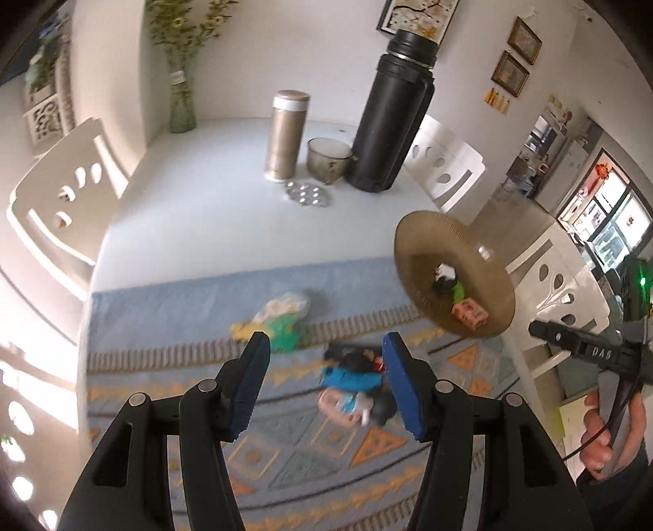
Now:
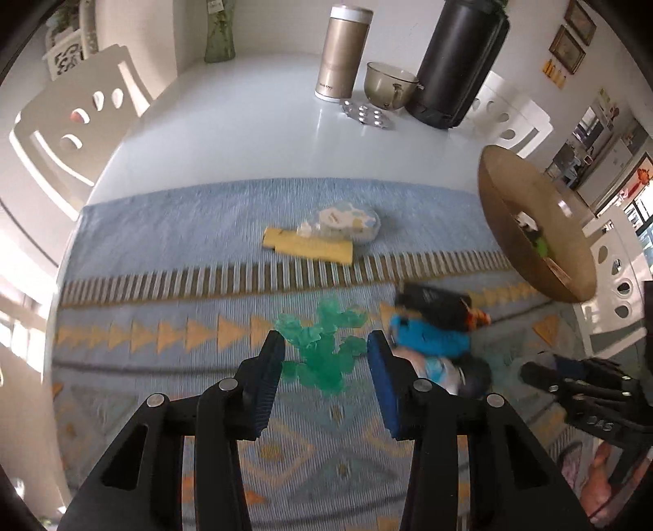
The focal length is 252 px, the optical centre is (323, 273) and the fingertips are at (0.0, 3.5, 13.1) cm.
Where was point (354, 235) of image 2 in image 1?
[290, 317]
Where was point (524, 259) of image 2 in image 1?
[432, 310]
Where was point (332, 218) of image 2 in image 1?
[274, 308]
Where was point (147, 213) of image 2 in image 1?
[146, 301]
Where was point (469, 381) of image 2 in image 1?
[377, 407]
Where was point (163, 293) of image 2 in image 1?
[170, 362]
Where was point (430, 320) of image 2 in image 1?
[348, 367]
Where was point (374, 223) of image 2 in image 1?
[305, 305]
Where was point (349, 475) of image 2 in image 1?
[305, 470]
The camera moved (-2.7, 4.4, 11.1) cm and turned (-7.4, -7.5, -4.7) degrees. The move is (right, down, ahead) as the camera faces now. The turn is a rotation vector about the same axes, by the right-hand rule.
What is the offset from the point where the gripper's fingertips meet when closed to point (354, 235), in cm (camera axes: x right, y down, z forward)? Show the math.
Match in image 1: (290, 317)
Lens distortion: small
With the camera's turn undone = (290, 317) rotated by (7.4, 7.5, 4.7) degrees = (321, 282)
Disparity in y = 282 − 235 = 47 px
Pixels from centre = 282 − 273 = 9 px
Depth = (focal length × move down − pixels from centre × move ahead) / disparity = (252 × 4.4 − 9 × 11.1) / 47 = (1108.8 − 99.9) / 47 = 1008.9 / 47 = 21.5 cm
Right of the camera = (x − centre x) × depth / focal length = (354 − 323) × 21.5 / 252 = 2.6 cm
Down from the camera = (y − centre y) × depth / focal length = (235 − 273) × 21.5 / 252 = -3.2 cm
From the fingertips = (right, down, depth) − fingertips = (2.6, -3.2, 21.5) − (0.0, 3.5, 13.1) = (2.6, -6.7, 8.4) cm
Would the fingertips close on that exact spot? no
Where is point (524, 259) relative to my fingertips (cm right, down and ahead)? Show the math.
Match in image 1: (432, 310)
Lens distortion: too large to triangulate
Depth ≈ 20.3 cm
Right of the camera ≈ 21.3 cm
Down from the camera ≈ -1.4 cm
From the fingertips = (right, down, depth) − fingertips = (21.3, -1.4, 20.3) − (0.0, 3.5, 13.1) = (21.3, -4.9, 7.2) cm
Would the fingertips close on that exact spot? no
